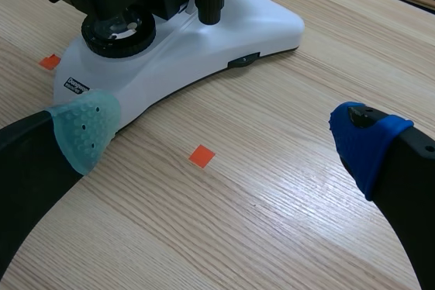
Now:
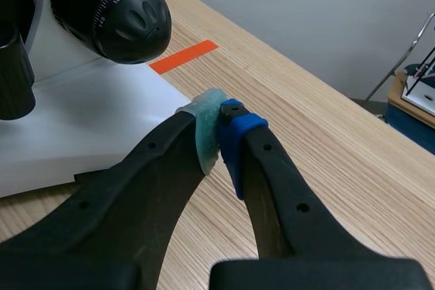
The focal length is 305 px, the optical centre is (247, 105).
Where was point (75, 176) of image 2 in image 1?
[228, 63]
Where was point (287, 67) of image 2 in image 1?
out of view
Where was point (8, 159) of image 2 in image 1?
[204, 53]
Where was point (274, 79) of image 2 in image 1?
out of view
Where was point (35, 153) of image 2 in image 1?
[214, 48]
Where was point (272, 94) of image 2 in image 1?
out of view
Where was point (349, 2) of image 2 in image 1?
out of view
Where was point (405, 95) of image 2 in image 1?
out of view
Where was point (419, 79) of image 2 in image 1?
out of view
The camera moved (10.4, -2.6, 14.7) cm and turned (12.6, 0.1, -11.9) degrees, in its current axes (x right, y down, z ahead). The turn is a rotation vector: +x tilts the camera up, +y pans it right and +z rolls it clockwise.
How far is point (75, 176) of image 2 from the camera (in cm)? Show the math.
In image 1: (228, 63)
Lens distortion: small
Without the rotation = (228, 63) rotated by (-12.6, -0.1, 11.9) degrees = (230, 127)
Shift in x = 230 − 75 = 155 px
Pixels from centre = 230 − 247 = -17 px
Depth = (focal length × move right − pixels from centre × move ahead) / shift = (305 × 10.4 − (-17) × 14.7) / 155 = (3172 − (-249.9)) / 155 = 3421.9 / 155 = 22.1 cm
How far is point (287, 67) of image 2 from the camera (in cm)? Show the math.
In image 1: out of view, so can't triangulate
Depth ≈ 41.2 cm
